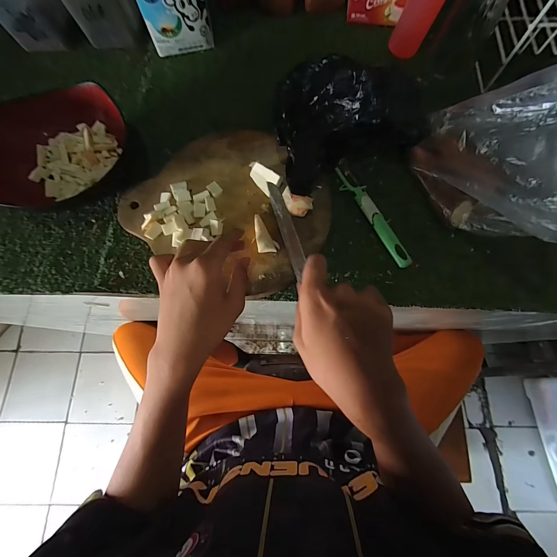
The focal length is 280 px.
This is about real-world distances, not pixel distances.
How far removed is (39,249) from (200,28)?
1.353 ft

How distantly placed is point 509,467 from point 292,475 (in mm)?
1434

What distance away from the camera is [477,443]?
120.2 cm

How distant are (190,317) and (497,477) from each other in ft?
5.103

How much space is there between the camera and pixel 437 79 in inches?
17.97

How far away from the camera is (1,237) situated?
1.246 ft

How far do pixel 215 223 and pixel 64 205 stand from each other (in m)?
0.228

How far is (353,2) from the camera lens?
18.09 inches

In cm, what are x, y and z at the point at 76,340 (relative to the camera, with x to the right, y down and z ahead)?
(-95.9, 29.4, 133.8)

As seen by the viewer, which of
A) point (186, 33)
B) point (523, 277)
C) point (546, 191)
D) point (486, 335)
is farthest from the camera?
point (486, 335)

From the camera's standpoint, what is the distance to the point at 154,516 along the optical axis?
0.241 metres

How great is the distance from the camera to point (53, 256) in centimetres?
37.0

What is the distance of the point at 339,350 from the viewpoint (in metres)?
0.218

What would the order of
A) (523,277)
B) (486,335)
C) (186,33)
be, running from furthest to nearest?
(486,335) > (186,33) > (523,277)

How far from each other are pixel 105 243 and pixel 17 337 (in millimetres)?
1487

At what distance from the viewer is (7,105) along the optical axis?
1.200 feet

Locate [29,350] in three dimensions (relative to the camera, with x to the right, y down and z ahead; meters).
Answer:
(-1.255, 0.362, 1.419)

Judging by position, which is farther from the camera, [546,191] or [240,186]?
[240,186]

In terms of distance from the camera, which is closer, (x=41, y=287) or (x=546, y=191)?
(x=546, y=191)

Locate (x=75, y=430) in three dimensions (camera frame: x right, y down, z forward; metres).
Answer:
(-0.934, 0.701, 1.298)

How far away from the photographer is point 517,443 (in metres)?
1.197

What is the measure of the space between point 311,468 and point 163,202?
35.5 cm

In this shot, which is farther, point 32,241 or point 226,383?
point 226,383
